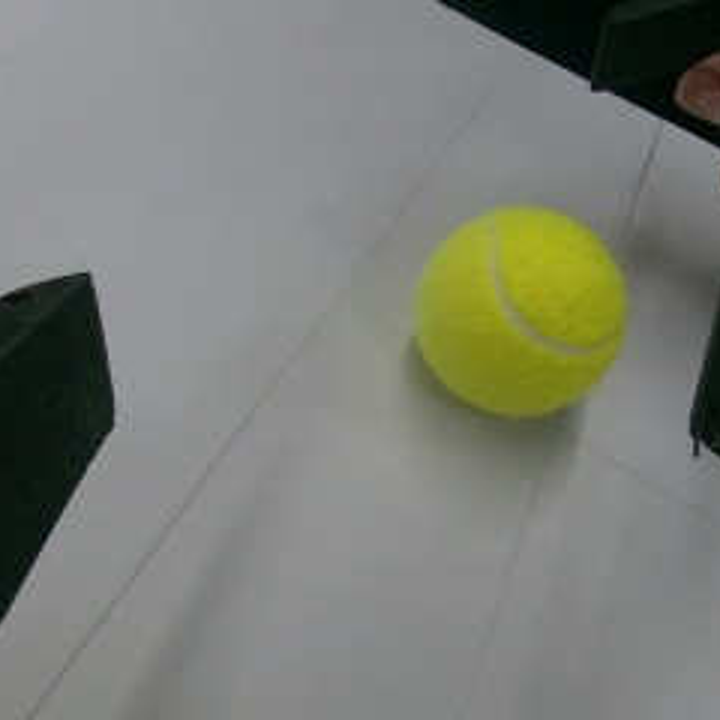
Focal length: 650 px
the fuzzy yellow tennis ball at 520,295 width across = 6 cm
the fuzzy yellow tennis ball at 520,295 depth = 18 cm
